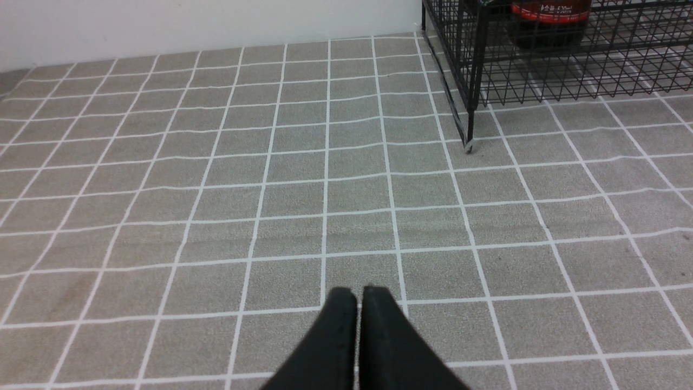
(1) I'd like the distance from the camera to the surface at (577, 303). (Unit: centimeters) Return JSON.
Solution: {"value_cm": 29.0}
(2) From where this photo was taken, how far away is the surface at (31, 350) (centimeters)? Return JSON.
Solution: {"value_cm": 29.5}
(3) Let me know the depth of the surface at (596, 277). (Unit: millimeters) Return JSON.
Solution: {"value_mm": 303}
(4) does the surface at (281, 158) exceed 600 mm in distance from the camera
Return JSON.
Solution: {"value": false}
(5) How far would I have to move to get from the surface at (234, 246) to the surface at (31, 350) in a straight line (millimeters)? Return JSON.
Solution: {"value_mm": 135}
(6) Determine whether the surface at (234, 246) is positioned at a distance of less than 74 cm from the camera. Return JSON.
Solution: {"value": true}
